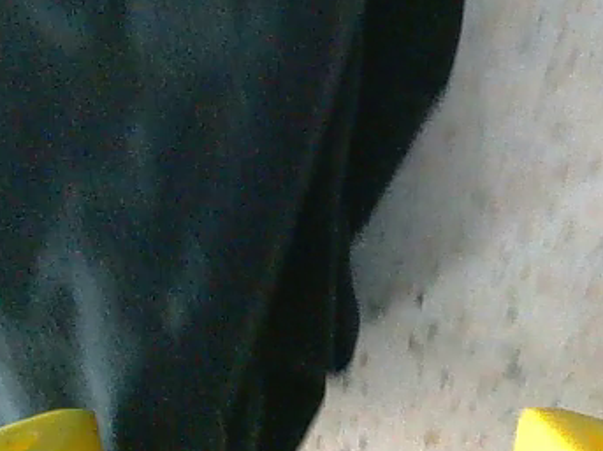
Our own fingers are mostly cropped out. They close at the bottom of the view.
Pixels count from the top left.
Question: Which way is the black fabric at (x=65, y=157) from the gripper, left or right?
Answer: Left.

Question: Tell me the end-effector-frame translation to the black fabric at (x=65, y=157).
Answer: Left 43 mm, up 23 mm and forward 45 mm.

